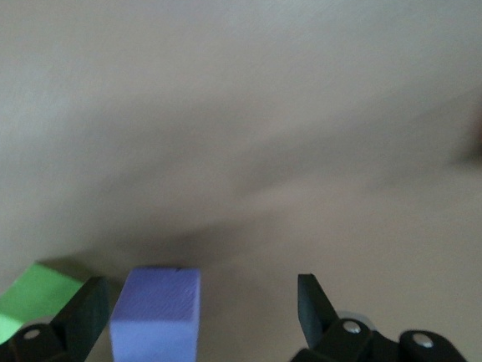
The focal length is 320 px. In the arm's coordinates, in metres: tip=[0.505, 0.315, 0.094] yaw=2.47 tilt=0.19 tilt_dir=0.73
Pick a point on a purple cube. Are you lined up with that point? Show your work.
Purple cube: pixel (156, 316)
Going straight down, the gripper lands at: (213, 200)
Offset right in the picture ~ -0.039 m
Offset up in the picture ~ -0.064 m
Picture right, in the arm's axes = (cos(yaw), sin(yaw)) = (cos(2.47), sin(2.47)) = (-0.783, 0.622)
Picture up, in the arm's axes = (-sin(yaw), cos(yaw)) = (-0.622, -0.783)
Move = offset right * picture right + offset up * picture up = -0.039 * (-0.783, 0.622) + (-0.064) * (-0.622, -0.783) = (0.070, 0.026) m
Goal = tip + move = (0.505, 0.315) + (0.070, 0.026) = (0.575, 0.341) m
Distance to move = sqrt(0.070**2 + 0.026**2) = 0.075 m
Lined up (within 0.02 m)? 0.075 >= 0.02, so no
